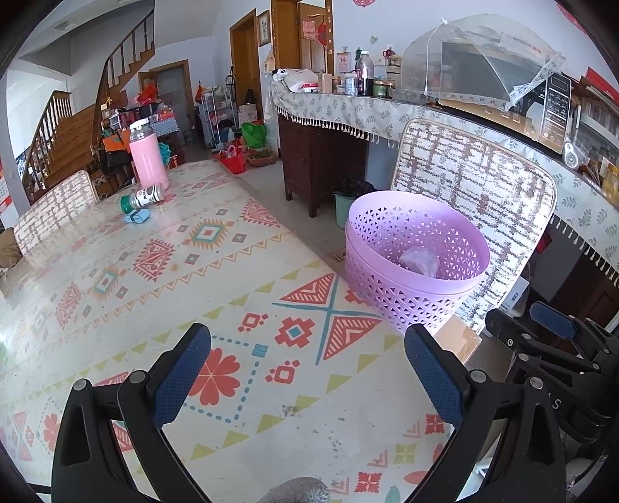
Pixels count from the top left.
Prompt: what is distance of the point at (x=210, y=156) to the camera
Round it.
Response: 310 cm

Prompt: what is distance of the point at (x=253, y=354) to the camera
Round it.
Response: 19 cm

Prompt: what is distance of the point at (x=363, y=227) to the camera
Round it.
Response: 39 cm

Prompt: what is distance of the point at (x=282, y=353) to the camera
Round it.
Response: 19 cm

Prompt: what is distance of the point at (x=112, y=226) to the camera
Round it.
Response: 38 cm

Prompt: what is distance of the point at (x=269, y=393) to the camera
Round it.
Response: 16 cm

